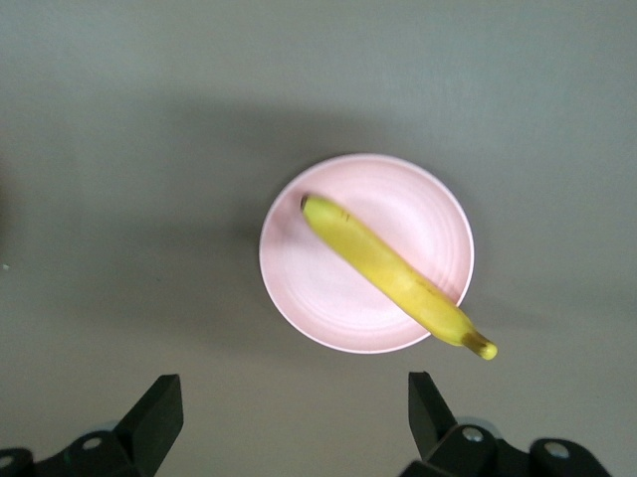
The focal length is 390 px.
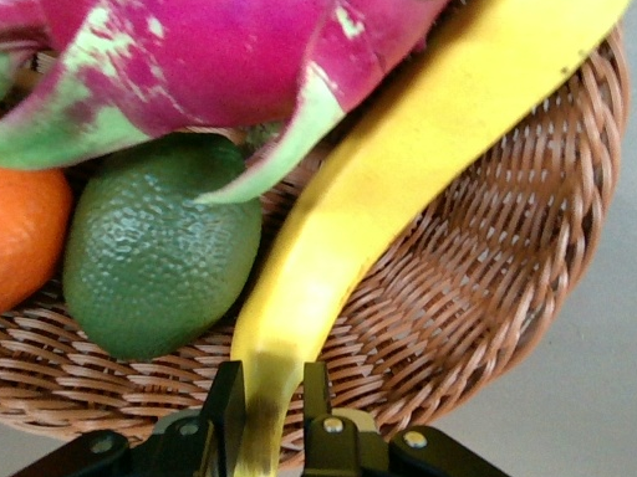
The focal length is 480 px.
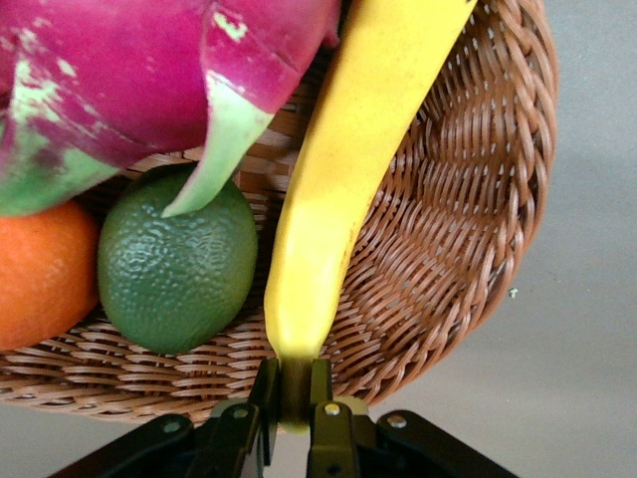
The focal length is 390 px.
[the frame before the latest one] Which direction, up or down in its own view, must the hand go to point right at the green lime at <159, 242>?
Up.
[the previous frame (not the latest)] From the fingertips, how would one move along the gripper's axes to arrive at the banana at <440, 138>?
5.1 centimeters right, 8.4 centimeters up and 0.9 centimeters back.
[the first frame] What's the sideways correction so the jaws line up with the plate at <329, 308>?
2.1 centimeters right.
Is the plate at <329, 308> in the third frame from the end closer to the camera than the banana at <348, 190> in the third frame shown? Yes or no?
No.
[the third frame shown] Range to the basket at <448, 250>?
16.5 centimeters.
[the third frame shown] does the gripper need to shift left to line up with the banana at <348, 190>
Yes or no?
No.
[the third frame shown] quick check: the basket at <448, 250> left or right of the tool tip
Right.
